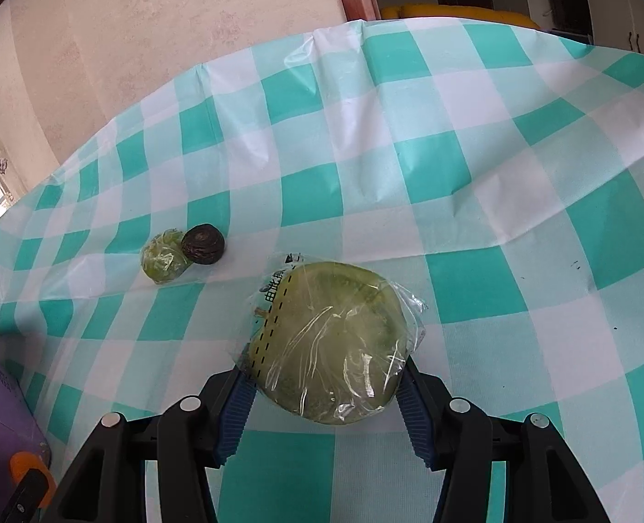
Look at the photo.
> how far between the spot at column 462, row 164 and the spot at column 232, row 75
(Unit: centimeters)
The distance is about 24.7 cm.
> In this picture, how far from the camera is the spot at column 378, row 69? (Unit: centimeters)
It's 21.3 cm away.
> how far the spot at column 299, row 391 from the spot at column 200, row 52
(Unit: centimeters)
The distance is about 76.5 cm.
